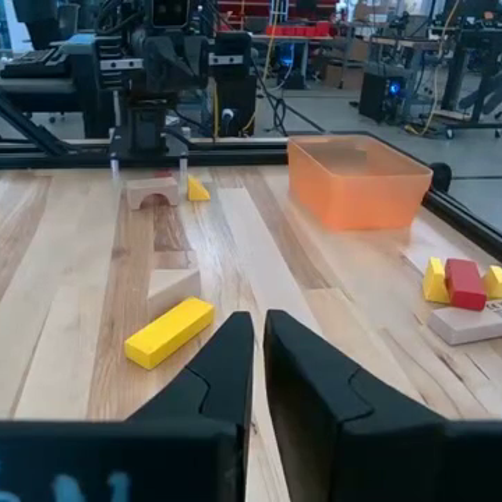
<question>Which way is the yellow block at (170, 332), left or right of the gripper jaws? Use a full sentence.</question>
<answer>To bring the tool in line with the yellow block at (170, 332), nudge it left.</answer>
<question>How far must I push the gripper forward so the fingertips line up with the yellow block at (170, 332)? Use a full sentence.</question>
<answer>Along where the gripper points, the separation between its tips and the yellow block at (170, 332) is 19.4cm.</answer>
